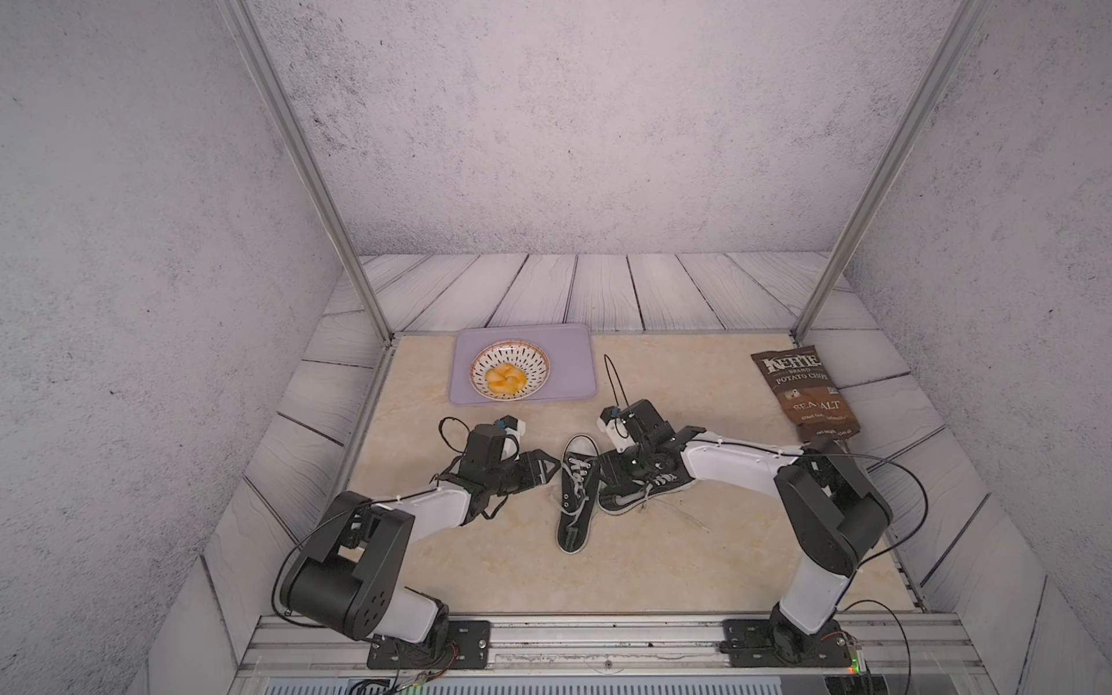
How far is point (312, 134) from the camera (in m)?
0.86
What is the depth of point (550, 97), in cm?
82.2
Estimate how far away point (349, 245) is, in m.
1.04
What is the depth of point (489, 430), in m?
0.76
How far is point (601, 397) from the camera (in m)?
1.10
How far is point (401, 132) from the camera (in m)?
0.87
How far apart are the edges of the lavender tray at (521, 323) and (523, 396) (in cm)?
24.6
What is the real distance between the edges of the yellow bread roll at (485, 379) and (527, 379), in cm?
10.4
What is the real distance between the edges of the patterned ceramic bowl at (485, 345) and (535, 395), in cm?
19.9
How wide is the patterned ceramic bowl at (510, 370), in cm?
18.7
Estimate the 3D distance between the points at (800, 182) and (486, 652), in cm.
110.4
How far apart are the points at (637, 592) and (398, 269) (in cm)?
91.8
